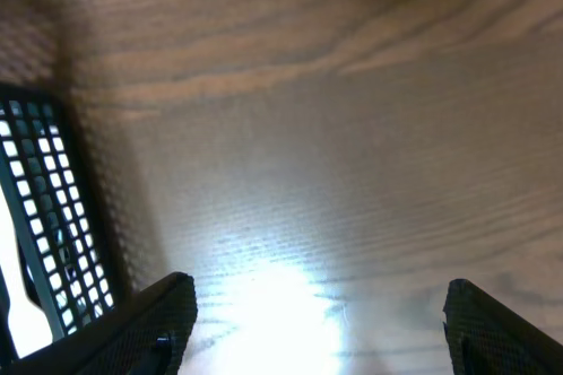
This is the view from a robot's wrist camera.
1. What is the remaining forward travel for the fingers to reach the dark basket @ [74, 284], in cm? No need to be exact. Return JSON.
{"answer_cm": 12}
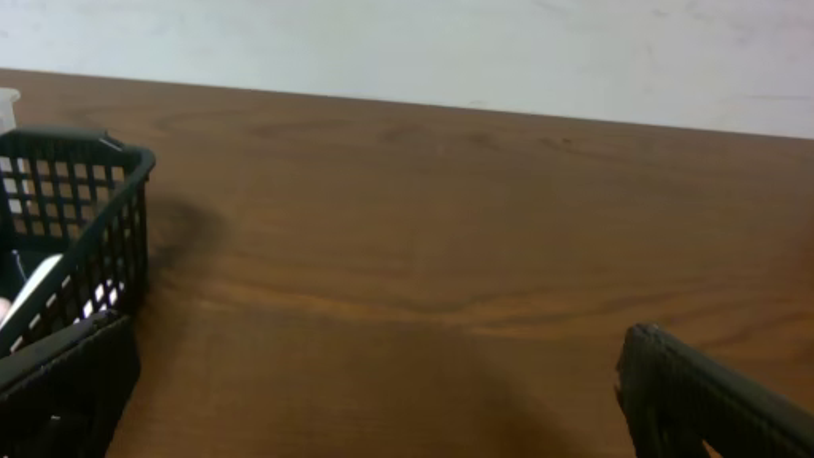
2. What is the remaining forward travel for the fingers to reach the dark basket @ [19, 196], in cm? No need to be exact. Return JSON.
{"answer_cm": 22}
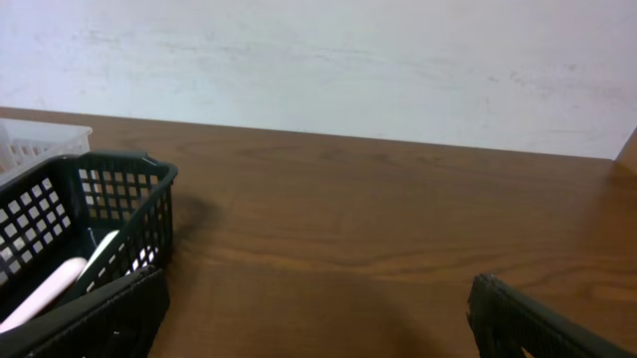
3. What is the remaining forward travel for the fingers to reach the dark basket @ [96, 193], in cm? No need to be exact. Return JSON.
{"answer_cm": 22}
